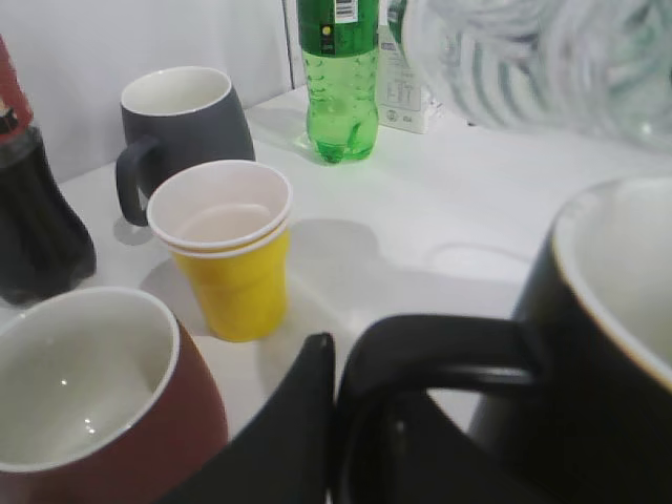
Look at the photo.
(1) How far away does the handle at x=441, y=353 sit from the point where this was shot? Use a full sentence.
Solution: The handle at x=441, y=353 is at a depth of 8 cm.
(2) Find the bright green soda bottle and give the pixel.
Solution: x=338, y=75
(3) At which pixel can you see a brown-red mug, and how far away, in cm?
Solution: x=85, y=420, 24 cm
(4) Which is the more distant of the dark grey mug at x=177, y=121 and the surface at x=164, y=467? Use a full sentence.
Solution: Between the dark grey mug at x=177, y=121 and the surface at x=164, y=467, the one lying at greater depth is the dark grey mug at x=177, y=121.
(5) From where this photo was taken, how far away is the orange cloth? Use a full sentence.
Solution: There isn't an orange cloth in this view.
